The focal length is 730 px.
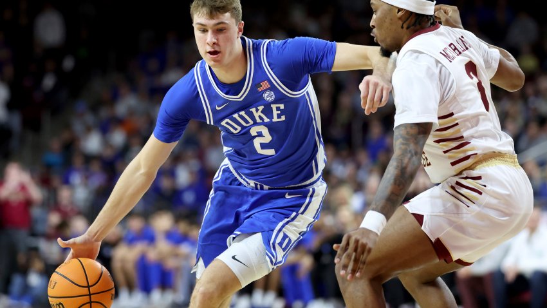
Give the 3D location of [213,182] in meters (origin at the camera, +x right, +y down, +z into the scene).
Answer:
(-0.53, 0.25, 6.36)

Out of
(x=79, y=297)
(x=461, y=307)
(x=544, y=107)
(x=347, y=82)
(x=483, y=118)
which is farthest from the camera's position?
(x=347, y=82)

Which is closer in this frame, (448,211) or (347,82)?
(448,211)

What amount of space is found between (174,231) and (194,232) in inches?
23.6

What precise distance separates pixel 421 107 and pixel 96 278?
10.4 ft

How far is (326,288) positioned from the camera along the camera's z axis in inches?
490

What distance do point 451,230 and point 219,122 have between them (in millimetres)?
2093

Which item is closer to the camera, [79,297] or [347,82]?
[79,297]

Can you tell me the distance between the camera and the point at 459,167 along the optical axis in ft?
15.5

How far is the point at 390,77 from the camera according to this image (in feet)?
15.3

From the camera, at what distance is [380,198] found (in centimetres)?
397

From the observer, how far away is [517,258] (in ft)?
34.5

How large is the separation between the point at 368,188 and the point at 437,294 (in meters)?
7.81

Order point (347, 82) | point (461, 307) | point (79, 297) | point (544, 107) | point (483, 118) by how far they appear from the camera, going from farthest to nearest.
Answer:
point (347, 82) → point (544, 107) → point (461, 307) → point (79, 297) → point (483, 118)

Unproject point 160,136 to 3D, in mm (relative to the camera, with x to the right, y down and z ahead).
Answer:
(-902, -141, 5812)

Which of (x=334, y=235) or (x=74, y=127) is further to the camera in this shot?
(x=74, y=127)

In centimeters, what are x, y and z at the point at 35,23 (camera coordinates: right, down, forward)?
(-660, -361, 2014)

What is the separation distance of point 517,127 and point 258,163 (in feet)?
30.7

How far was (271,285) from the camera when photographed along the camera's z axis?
1338 cm

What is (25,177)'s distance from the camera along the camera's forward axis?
1554 centimetres

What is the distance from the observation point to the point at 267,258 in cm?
554

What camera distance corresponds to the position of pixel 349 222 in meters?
12.1

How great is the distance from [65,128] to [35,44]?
8.71 feet
